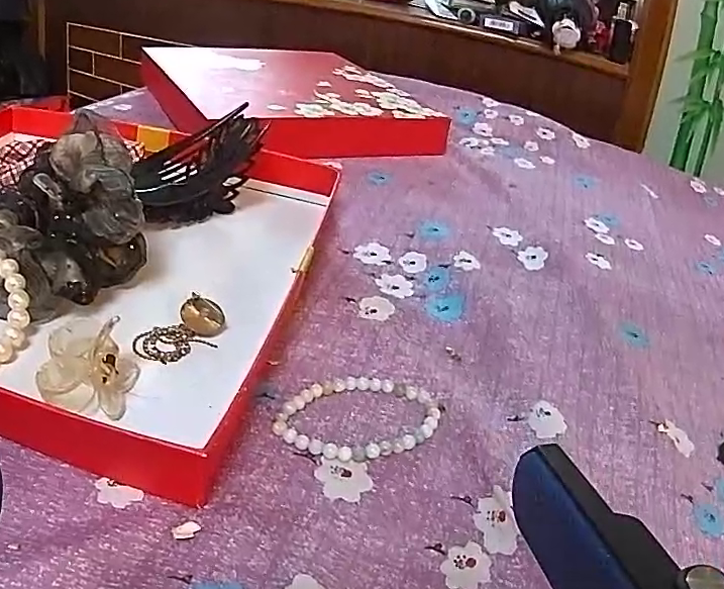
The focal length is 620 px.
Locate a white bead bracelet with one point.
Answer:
(358,417)

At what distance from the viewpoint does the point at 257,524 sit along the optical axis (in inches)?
7.89

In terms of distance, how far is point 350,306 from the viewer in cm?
32.5

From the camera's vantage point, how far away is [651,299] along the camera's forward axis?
0.400m

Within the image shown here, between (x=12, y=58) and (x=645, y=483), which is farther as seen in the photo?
(x=12, y=58)

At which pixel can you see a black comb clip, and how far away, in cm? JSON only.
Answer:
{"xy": [203, 168], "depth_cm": 35.4}

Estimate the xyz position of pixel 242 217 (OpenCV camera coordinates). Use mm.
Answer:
(-73, -48, 377)

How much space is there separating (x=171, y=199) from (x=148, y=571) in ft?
0.698

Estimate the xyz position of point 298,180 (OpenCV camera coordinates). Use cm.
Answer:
(-4.2, -7.7, 41.2)

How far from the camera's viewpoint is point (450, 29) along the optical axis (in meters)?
0.833

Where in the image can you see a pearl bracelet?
[11, 324]

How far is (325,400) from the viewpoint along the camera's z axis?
26.3 cm

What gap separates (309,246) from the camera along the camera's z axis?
36.2 centimetres

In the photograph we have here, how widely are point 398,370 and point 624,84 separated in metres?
0.729

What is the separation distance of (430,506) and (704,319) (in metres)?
0.280

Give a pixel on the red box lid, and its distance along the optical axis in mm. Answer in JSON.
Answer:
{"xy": [298, 102], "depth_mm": 508}

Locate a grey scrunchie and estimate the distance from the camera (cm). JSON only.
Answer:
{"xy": [58, 217], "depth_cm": 27.3}

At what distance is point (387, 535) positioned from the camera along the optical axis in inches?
8.18

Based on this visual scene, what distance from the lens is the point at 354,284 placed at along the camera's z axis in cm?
34.7

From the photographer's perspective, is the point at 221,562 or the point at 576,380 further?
the point at 576,380

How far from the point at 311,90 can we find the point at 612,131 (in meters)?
0.529

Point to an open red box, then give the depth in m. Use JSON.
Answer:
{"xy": [66, 430], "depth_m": 0.192}

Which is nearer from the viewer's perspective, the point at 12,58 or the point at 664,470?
the point at 664,470
